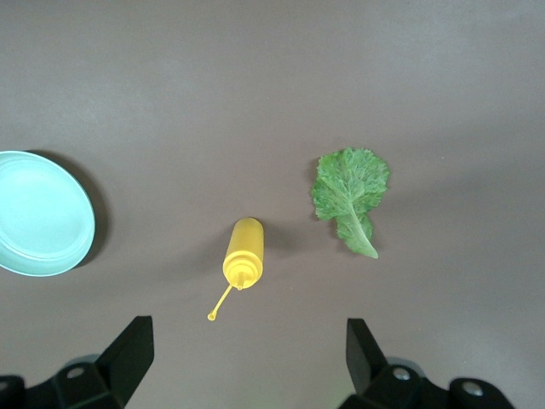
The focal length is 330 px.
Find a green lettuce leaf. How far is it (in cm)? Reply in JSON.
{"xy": [349, 187], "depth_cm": 48.5}
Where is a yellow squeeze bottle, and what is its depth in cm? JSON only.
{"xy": [243, 263], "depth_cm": 38.1}
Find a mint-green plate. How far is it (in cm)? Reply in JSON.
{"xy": [46, 209], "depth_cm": 50.8}
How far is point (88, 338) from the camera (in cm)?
58.3
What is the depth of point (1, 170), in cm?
48.7
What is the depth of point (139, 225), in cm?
52.3
